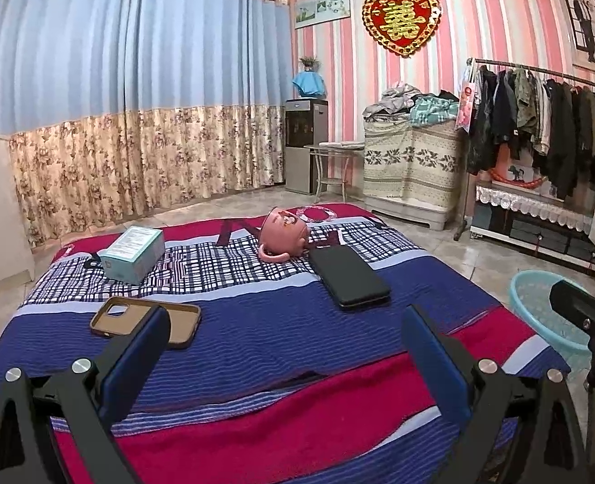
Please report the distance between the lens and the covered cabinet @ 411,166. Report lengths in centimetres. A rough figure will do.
Roughly 197 cm from the viewpoint.

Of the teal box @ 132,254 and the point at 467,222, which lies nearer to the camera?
It's the teal box @ 132,254.

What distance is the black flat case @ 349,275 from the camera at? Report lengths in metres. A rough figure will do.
It's roughly 0.41 m from the lens.

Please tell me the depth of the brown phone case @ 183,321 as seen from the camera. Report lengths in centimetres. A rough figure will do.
Around 32 cm.

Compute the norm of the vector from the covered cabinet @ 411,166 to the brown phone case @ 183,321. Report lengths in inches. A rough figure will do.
Estimated: 81 in.

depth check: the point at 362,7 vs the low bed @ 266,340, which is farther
The point at 362,7 is the more distant one.

